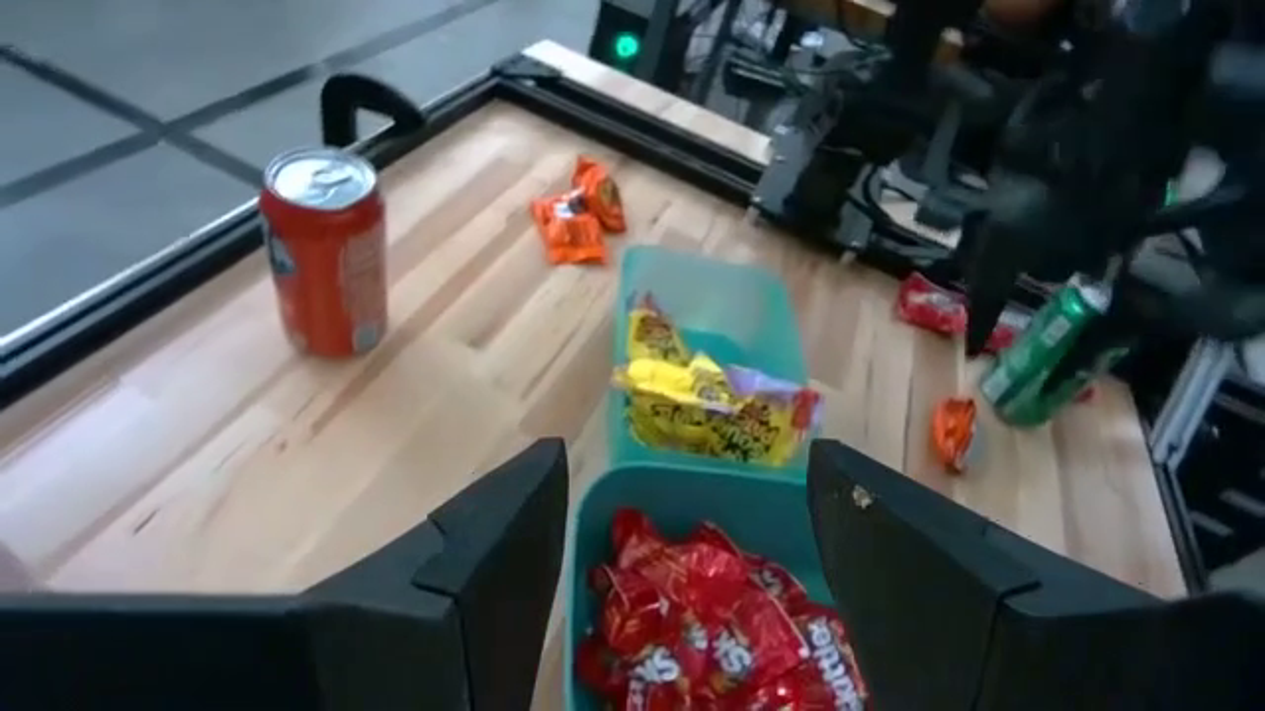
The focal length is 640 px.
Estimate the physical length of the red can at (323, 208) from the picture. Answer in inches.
About 5.0 in.

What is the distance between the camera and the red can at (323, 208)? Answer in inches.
About 13.2 in.

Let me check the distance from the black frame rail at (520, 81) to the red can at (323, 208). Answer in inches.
About 17.2 in.

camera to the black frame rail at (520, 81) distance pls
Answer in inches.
About 27.8 in.

